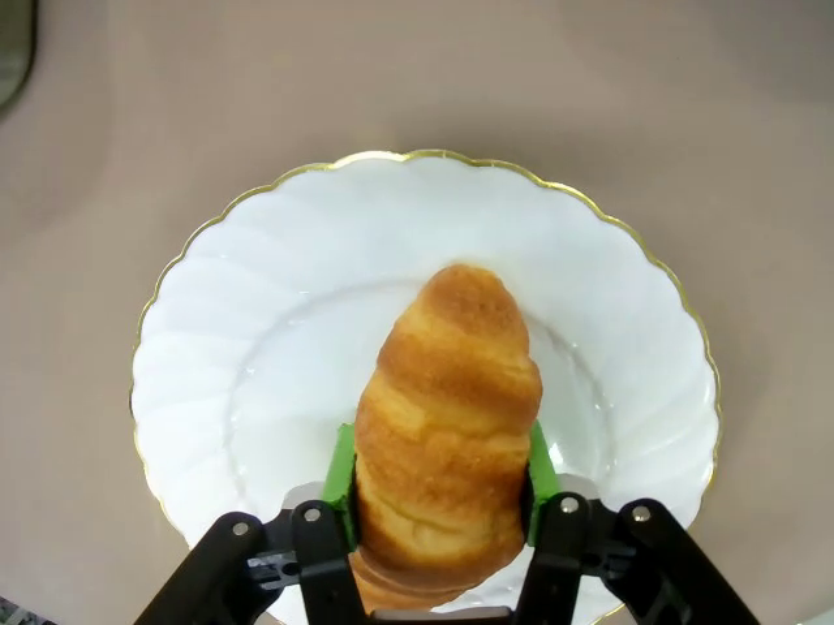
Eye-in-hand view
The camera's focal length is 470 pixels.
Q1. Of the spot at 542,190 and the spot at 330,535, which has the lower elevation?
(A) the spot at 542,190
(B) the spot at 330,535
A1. (A) the spot at 542,190

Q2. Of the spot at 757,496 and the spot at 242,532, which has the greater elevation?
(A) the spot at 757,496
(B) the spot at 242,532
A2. (B) the spot at 242,532

